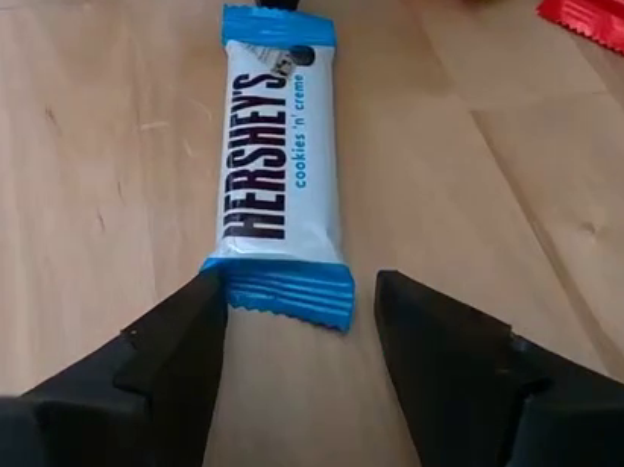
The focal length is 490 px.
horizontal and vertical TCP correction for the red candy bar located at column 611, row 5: right by 9.8 cm and up by 6.5 cm
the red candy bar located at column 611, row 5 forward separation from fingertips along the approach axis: 6.5 cm
